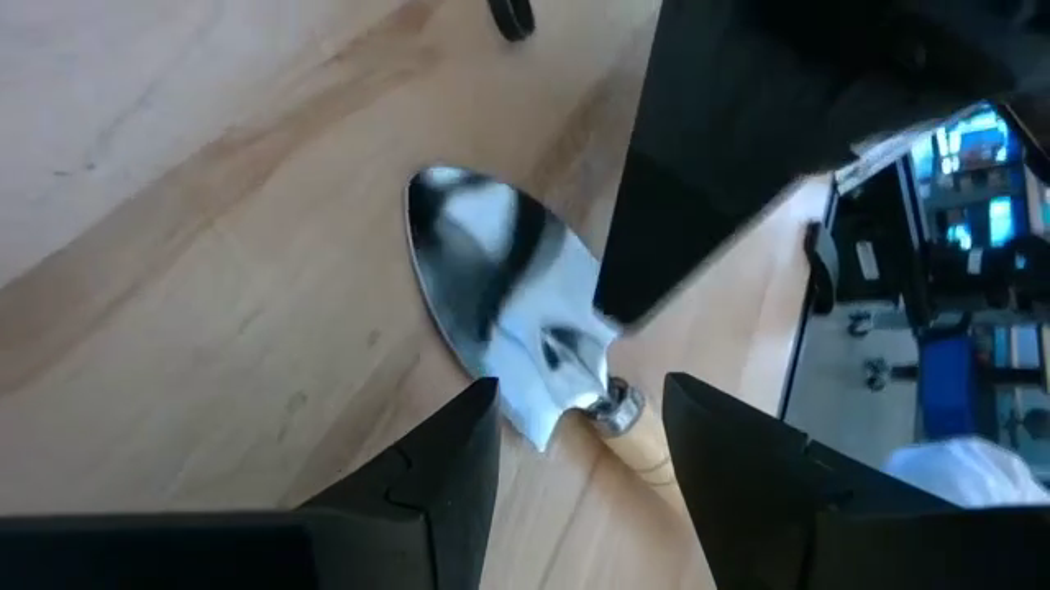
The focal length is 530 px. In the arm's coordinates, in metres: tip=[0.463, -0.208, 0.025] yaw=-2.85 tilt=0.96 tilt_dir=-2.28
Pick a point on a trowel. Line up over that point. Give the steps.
Trowel: at (509, 343)
Where the gripper would land: (520, 389)
Offset right in the image ~ -0.003 m
Offset up in the image ~ 0.010 m
Image right, in the arm's axes = (cos(yaw), sin(yaw)) = (cos(-2.85), sin(-2.85)) = (-0.958, -0.287)
Image up, in the arm's axes = (-sin(yaw), cos(yaw)) = (0.287, -0.958)
Move = offset right * image right + offset up * image up = -0.003 * (-0.958, -0.287) + 0.010 * (0.287, -0.958) = (0.006, -0.009) m
Goal = tip + move = (0.463, -0.208) + (0.006, -0.009) = (0.469, -0.217) m
Distance to move = sqrt(0.006**2 + (-0.009)**2) = 0.011 m
Already lined up (within 0.02 m)? 0.011 < 0.02, so yes
